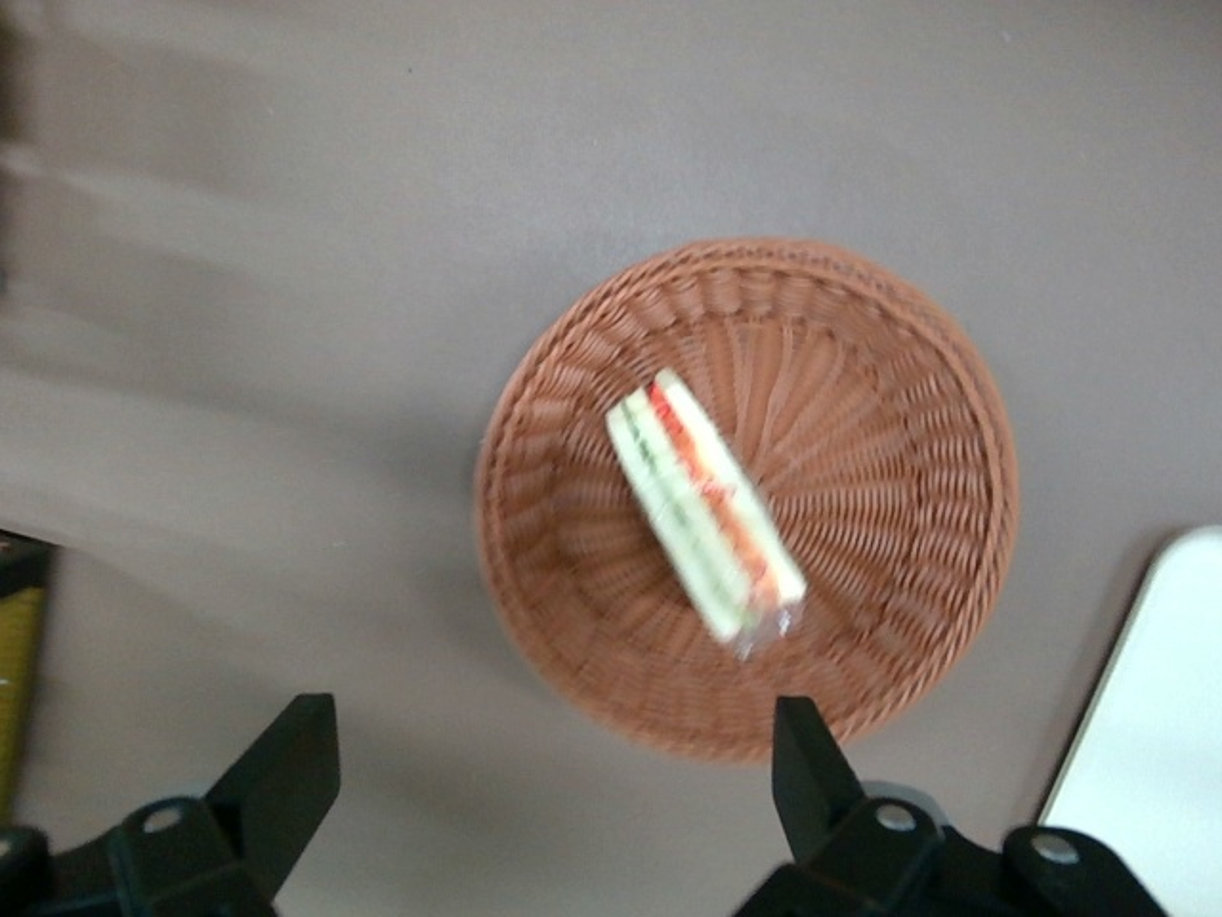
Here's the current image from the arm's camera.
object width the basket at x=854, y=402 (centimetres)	29
